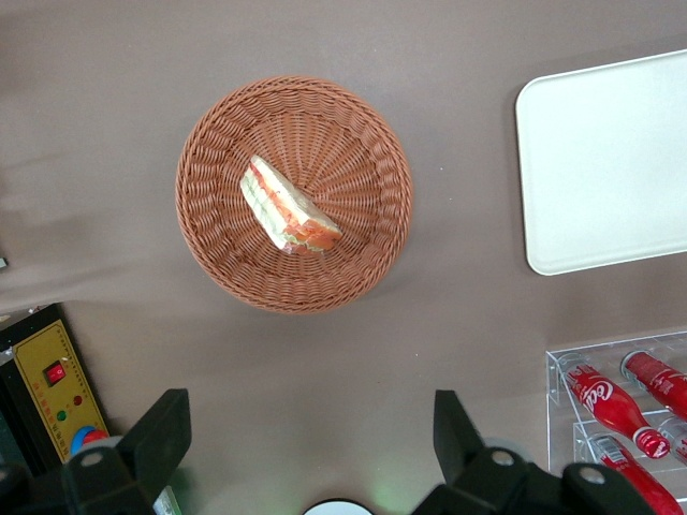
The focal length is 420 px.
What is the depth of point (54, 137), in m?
0.543
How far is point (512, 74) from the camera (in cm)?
52.7
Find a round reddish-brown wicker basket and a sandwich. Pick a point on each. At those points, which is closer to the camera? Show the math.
Round reddish-brown wicker basket: at (311, 128), depth ≈ 53.1 cm
Sandwich: at (296, 225), depth ≈ 45.0 cm
Compare the depths: 45.0 < 53.1
Closer: sandwich
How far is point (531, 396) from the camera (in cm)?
64.7
